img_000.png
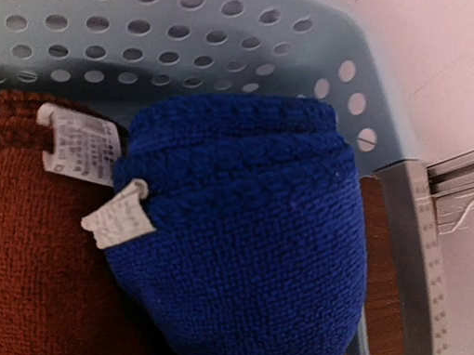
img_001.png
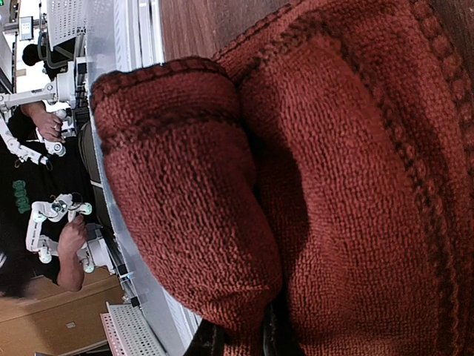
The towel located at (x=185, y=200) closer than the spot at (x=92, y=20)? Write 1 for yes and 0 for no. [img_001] 1
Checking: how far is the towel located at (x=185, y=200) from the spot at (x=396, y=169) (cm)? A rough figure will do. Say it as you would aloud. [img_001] five centimetres
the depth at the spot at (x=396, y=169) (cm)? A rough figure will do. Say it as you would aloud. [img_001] five centimetres
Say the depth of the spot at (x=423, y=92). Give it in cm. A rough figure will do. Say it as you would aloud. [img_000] sixteen centimetres
